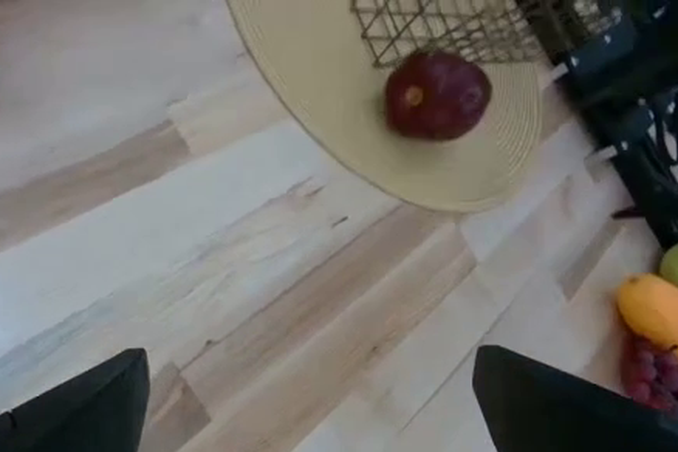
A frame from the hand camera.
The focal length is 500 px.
- How wide is the fruit at 438,87 from the gripper's point of view? Report lengths in inches.
- Probably around 3.1 in.
